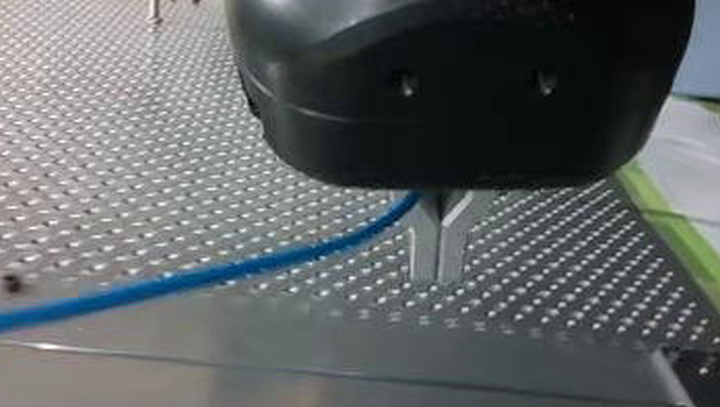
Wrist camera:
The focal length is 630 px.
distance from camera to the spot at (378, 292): 42.7 cm.
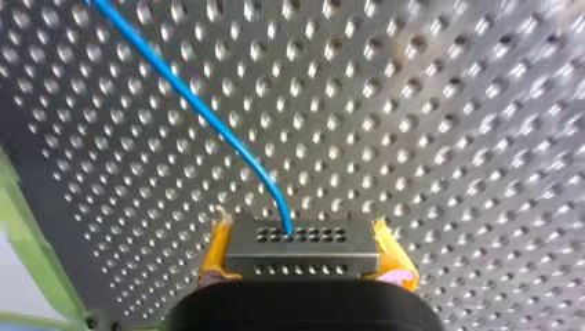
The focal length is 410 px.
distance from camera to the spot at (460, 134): 22.4 cm.
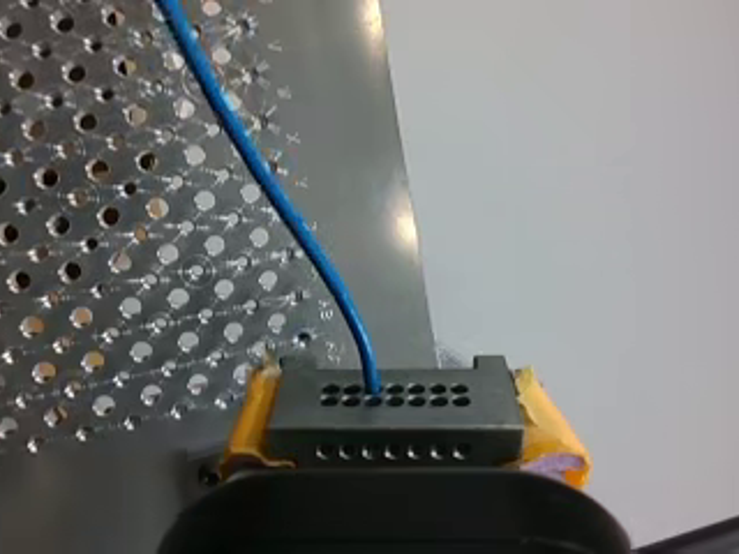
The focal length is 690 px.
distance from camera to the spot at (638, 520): 41.7 cm.
